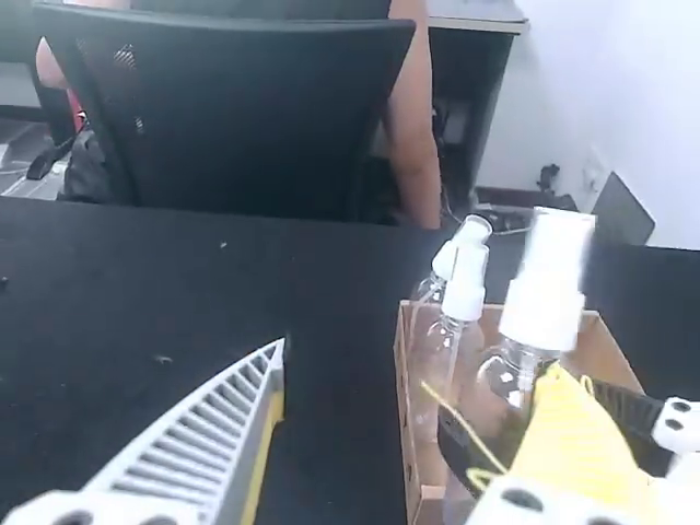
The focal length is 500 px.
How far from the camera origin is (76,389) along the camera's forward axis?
1.400ft

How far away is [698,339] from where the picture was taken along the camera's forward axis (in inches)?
20.43

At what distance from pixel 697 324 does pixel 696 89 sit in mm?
781

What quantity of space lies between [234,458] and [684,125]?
1.327m

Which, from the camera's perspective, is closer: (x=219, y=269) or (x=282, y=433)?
(x=282, y=433)

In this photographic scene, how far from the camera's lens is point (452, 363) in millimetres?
350

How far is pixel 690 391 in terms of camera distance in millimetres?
459

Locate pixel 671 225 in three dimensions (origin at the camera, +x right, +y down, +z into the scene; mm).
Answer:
(768, -71, 1152)

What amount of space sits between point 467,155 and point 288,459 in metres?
1.638

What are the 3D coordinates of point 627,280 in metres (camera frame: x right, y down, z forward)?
(0.343, 0.028, 0.593)

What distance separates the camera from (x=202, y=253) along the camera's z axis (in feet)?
1.950

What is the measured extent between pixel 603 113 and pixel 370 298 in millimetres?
1269

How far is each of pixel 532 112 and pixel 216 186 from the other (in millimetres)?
1252

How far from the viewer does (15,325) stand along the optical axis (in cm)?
48.7

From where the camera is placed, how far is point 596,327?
17.74 inches

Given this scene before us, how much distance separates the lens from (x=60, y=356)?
17.98 inches

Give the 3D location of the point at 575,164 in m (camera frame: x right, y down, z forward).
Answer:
(0.770, -0.299, 1.619)

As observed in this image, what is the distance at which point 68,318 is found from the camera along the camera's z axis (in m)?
0.497

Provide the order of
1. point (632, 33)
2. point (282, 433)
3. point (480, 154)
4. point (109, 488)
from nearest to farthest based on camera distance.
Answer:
point (109, 488)
point (282, 433)
point (632, 33)
point (480, 154)

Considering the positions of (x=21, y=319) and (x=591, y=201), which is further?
(x=591, y=201)

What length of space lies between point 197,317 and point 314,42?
365 millimetres

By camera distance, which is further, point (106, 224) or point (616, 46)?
point (616, 46)

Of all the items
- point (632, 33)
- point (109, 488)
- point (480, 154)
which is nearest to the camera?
point (109, 488)
